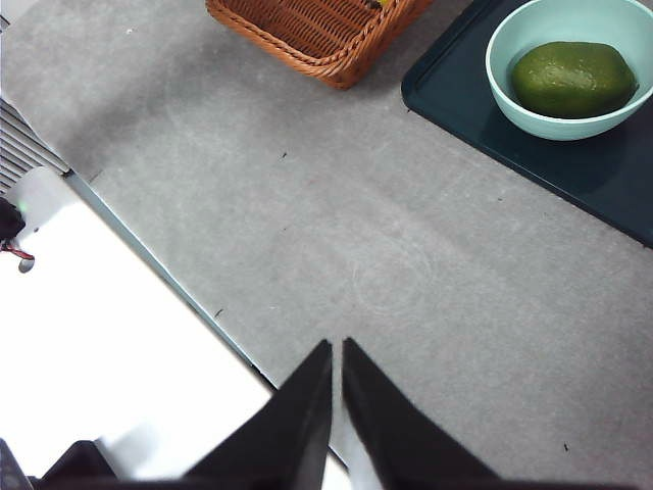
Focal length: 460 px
(1) depth from camera for the wicker basket at (317, 31)
Answer in centimeters.
Solution: approx. 47.4 cm
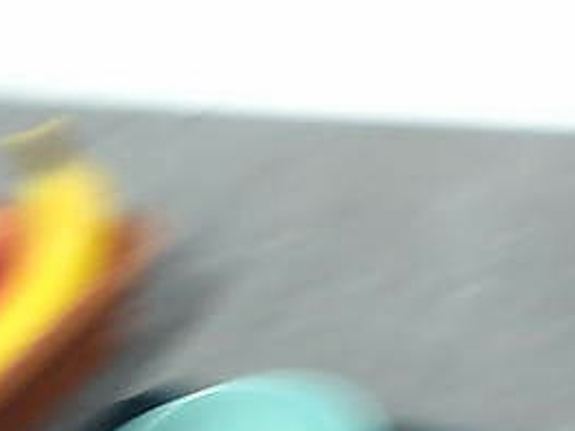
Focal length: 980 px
(2) depth from camera for the spot at (455, 9)
Answer in centimeters.
Solution: approx. 75.3 cm
